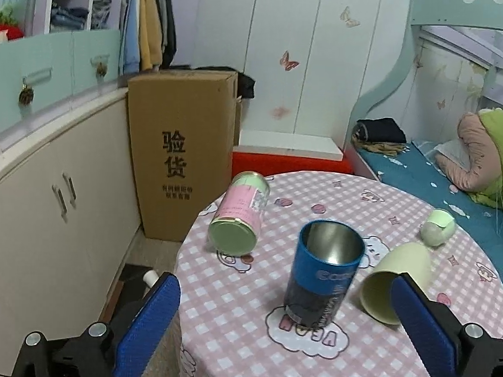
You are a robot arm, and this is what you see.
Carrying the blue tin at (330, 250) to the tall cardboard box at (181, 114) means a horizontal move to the left in the frame.
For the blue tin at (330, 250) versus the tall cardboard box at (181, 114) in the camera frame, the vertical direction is down.
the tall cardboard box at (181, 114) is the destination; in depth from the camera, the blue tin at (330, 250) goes farther
